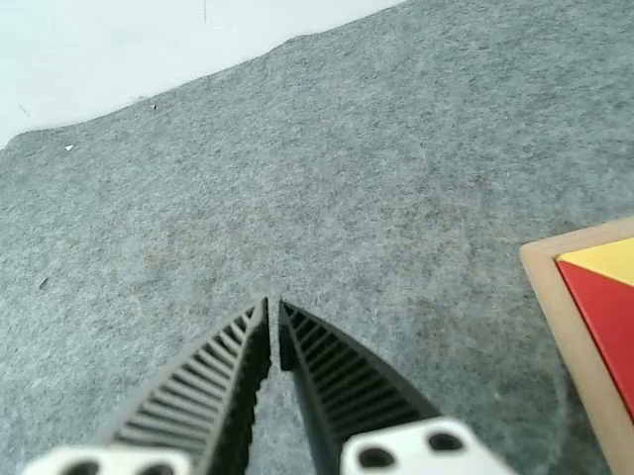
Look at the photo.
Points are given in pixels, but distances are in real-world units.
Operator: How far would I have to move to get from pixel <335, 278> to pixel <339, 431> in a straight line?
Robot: About 5.5 inches, straight-line.
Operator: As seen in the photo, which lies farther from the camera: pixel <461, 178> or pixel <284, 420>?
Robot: Pixel <461, 178> is more distant.
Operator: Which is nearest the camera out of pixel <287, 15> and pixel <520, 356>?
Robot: Pixel <520, 356> is closer.
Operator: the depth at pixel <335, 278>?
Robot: Its depth is about 8.7 inches.
